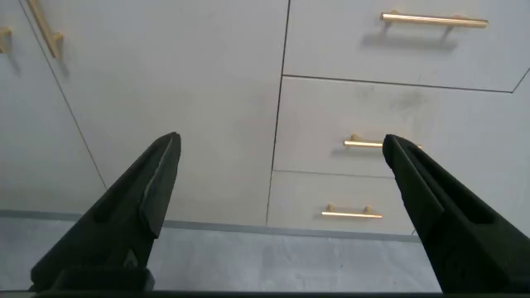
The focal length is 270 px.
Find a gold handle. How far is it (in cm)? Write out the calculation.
Location: (389, 16)
Edge pixels: (380, 15), (487, 23)
Apparent size = sqrt((487 - 380)^2 + (23 - 15)^2) = 107 px
Physical size: about 15.1 cm
Distance = focal length * physical size / apparent size = 270 * 15.1 / 107 = 38.1 cm
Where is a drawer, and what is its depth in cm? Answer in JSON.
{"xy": [344, 45], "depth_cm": 40.8}
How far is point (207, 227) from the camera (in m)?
0.84
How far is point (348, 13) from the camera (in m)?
0.38
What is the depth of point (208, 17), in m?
0.41
